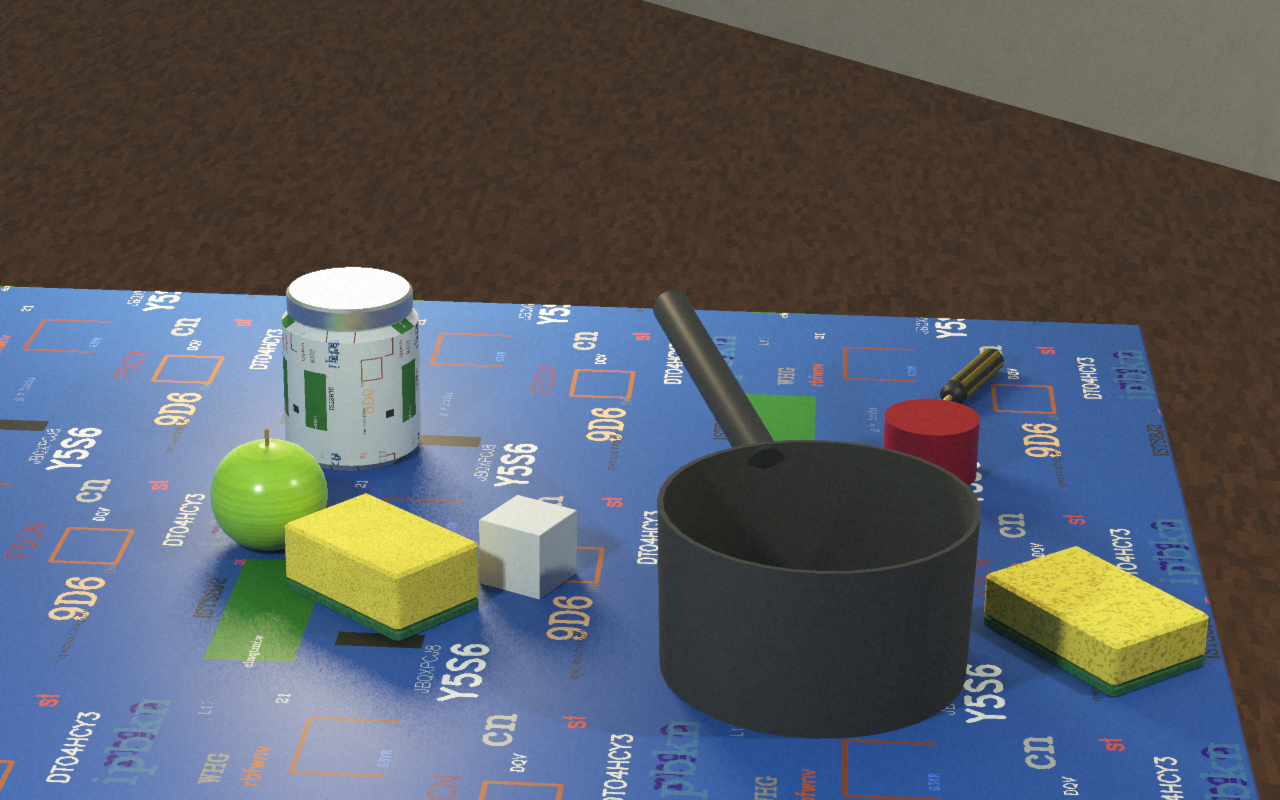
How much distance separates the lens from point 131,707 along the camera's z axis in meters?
1.565

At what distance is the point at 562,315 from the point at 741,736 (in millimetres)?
612

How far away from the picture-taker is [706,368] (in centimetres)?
172.2

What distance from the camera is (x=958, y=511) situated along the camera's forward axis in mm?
1614

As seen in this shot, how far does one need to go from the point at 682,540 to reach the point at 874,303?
9.214ft

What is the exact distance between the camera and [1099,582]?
164.6cm

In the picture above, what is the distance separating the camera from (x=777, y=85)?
17.503ft

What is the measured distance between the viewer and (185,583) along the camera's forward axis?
66.97 inches

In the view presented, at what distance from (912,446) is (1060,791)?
368mm

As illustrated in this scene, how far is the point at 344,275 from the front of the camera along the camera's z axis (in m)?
1.862

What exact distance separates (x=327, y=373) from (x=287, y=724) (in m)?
0.326

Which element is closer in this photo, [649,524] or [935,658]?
[935,658]

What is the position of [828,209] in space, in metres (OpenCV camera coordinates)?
(0.295, -0.298, 4.709)

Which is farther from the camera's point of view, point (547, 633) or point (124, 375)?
point (124, 375)

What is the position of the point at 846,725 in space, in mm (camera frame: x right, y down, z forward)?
(106, 167, 1541)

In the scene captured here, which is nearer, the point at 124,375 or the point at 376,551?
the point at 376,551

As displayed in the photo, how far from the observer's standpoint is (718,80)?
5.359 m
